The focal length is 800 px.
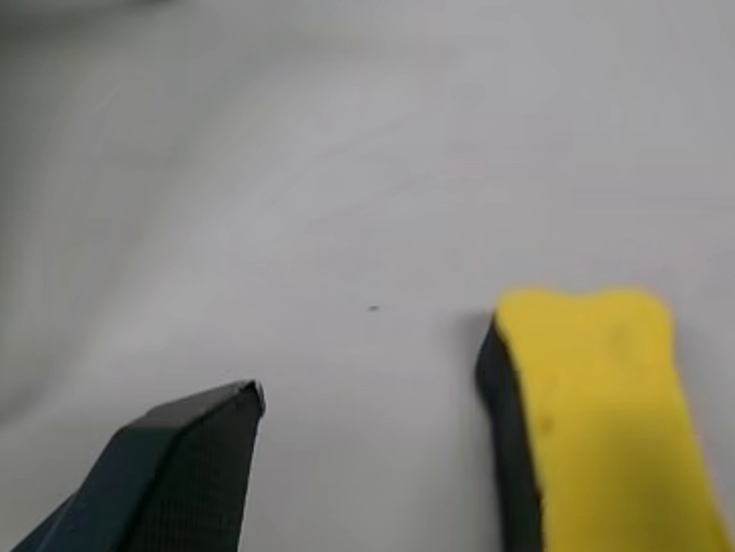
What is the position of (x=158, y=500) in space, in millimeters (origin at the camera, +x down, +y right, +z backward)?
(20, -18, -70)

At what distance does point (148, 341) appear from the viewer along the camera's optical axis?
17.5 centimetres

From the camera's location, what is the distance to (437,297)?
0.189 metres

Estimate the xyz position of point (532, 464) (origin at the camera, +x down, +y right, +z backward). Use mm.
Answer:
(34, 30, -142)

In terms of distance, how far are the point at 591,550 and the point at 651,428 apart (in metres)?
0.030

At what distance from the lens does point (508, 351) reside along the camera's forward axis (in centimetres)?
15.9

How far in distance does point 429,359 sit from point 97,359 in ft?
0.234

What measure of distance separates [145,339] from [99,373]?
0.48 inches

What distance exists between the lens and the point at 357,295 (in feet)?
0.617

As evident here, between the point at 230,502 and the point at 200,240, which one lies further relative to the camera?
the point at 200,240

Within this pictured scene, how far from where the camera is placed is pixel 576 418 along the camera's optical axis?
0.147 metres

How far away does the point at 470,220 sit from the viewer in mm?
205

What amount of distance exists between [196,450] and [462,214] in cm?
13.6

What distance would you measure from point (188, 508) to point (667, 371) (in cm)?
11.1

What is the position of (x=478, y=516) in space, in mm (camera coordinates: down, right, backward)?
(49, 23, -158)

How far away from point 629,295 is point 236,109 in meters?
0.117

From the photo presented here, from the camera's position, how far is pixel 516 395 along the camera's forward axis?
15.3 centimetres

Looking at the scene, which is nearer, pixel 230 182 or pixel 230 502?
pixel 230 502

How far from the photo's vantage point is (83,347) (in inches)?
6.83

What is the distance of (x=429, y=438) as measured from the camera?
167 millimetres
